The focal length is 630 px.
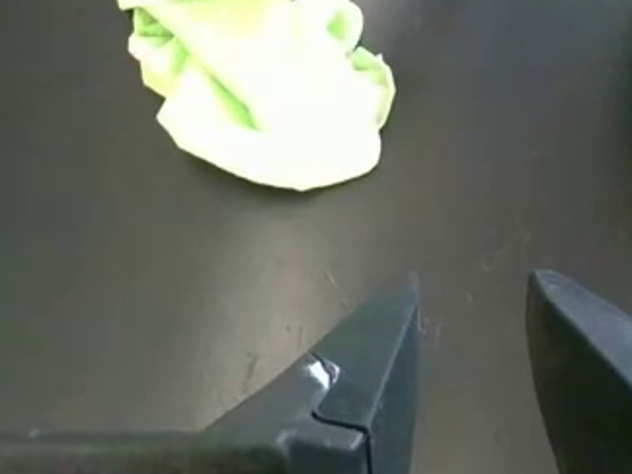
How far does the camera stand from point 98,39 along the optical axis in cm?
42.6

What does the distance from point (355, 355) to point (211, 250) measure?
32.2 cm

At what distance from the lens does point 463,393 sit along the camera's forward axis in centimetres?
36.1

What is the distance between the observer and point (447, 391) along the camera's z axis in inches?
14.23

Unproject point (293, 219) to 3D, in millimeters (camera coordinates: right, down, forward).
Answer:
(-12, -11, 391)

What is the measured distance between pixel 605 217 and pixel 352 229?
16.1cm

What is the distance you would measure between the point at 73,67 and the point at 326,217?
7.32 inches

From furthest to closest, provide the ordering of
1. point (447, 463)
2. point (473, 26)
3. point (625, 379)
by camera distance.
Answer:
point (473, 26) → point (447, 463) → point (625, 379)

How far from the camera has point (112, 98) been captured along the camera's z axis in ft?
1.363

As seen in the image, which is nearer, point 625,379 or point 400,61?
point 625,379

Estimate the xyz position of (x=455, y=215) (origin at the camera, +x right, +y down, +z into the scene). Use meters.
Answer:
(0.087, -0.013, 0.385)

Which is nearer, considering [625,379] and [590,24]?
[625,379]

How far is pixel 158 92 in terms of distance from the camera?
408mm

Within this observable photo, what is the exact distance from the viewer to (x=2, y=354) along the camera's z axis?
1.256 ft

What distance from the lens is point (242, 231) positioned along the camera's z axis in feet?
1.284

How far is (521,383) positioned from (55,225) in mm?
286

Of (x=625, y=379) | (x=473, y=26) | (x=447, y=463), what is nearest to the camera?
(x=625, y=379)

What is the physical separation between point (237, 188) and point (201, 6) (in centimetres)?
10.7

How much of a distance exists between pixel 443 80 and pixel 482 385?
195 millimetres

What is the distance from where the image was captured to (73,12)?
0.431 meters

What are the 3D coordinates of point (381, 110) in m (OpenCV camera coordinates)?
(0.041, -0.079, 0.389)

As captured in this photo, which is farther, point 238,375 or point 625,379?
point 238,375

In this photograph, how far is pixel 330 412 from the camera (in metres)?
0.062
